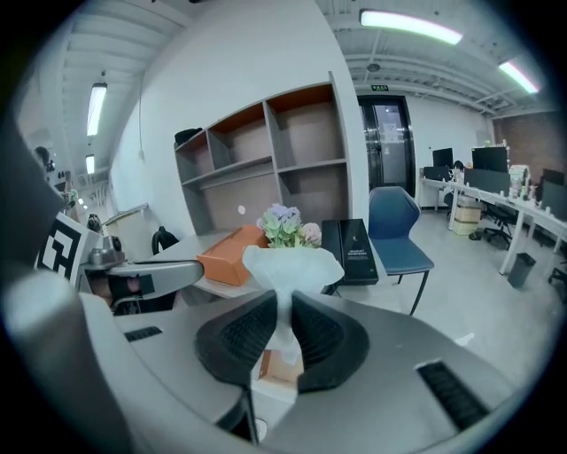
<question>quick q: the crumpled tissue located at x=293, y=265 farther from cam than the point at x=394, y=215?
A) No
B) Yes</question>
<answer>A) No</answer>
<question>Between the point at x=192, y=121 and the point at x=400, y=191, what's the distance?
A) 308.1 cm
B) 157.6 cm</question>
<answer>B) 157.6 cm</answer>
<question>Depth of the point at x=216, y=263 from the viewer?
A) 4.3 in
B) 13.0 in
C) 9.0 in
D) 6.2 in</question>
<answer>B) 13.0 in</answer>
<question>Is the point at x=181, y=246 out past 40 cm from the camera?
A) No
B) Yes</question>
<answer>B) Yes</answer>
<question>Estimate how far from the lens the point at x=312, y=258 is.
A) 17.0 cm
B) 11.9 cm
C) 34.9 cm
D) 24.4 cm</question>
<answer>B) 11.9 cm</answer>
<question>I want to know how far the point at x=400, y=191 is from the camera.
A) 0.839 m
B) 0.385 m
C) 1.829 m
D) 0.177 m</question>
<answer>A) 0.839 m</answer>
